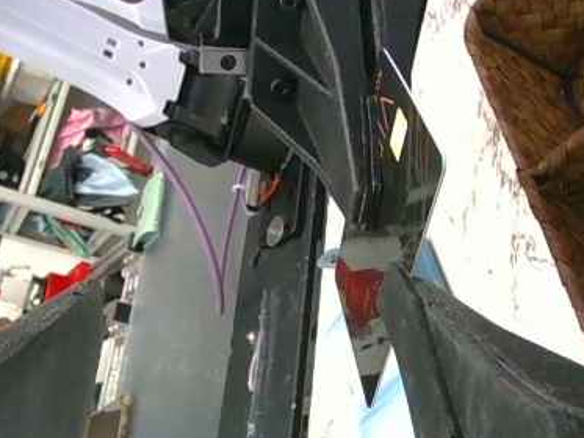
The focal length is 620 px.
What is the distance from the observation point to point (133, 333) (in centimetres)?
90.8

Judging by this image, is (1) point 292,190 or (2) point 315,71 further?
(1) point 292,190

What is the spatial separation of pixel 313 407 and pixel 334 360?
0.040 meters

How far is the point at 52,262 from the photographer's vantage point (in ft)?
7.264

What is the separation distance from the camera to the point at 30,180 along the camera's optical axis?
214.6 centimetres

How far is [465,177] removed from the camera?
1.273 ft

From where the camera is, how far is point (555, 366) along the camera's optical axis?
9.0 centimetres

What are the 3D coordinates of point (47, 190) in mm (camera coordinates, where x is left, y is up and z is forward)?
(874, 104, 2169)

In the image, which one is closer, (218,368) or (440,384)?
(440,384)

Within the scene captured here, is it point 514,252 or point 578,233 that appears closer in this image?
point 578,233

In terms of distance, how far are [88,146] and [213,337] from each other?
1.777 m

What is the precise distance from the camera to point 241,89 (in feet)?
1.852

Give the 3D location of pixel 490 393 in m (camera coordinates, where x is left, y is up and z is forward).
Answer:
(-0.029, -0.025, 0.089)

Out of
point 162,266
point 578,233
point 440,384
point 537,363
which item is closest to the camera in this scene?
point 537,363

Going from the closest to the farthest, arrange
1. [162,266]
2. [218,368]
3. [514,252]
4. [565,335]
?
[565,335]
[514,252]
[218,368]
[162,266]

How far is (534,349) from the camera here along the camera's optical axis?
3.83 inches

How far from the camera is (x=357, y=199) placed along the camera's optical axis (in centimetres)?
16.0

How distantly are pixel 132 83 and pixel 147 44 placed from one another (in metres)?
0.034

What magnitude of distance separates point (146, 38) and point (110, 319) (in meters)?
0.580

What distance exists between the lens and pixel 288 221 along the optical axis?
56.4 cm

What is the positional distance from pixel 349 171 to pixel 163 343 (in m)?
0.672

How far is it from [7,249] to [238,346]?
1875 mm

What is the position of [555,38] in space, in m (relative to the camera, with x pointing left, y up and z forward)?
(-0.136, 0.094, 0.318)
